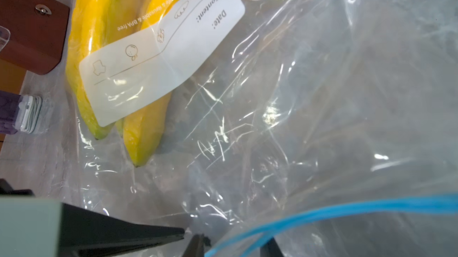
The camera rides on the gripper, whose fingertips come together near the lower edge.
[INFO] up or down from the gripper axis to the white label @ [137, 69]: up
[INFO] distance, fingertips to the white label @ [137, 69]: 12.2 centimeters
